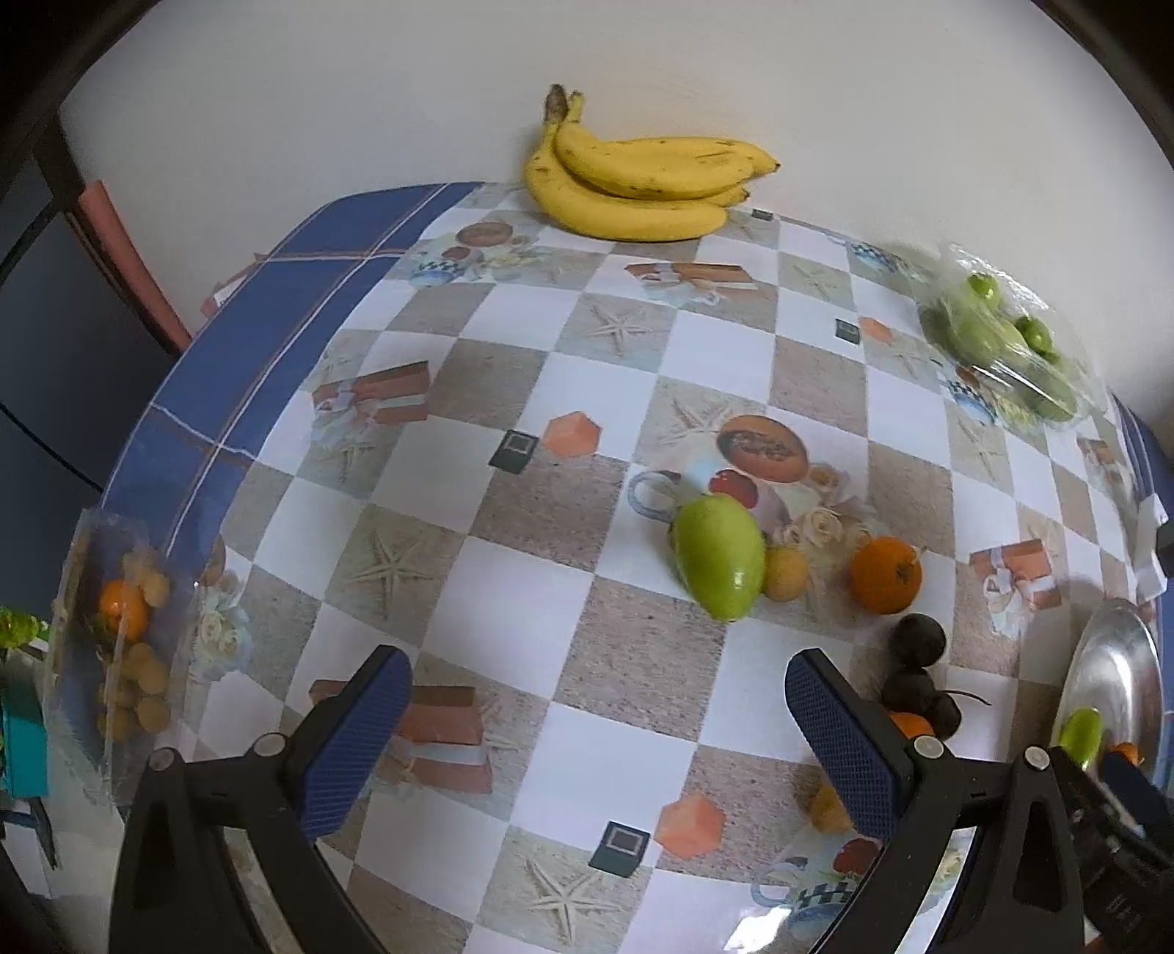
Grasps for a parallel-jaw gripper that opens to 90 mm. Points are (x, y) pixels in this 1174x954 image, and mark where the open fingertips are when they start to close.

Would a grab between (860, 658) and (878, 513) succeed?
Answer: Yes

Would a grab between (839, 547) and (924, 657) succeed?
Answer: No

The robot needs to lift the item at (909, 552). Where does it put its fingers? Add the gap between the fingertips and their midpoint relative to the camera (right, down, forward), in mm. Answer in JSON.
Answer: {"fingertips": [[814, 581], [928, 575]], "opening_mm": 73, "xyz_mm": [139, 31, 190]}

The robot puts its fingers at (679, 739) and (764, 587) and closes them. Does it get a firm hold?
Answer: No

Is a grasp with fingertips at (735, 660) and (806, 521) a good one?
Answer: No

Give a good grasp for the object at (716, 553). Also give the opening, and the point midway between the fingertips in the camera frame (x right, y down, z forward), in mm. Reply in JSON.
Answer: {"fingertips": [[655, 586], [773, 549]], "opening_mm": 59, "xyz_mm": [55, 23, 197]}

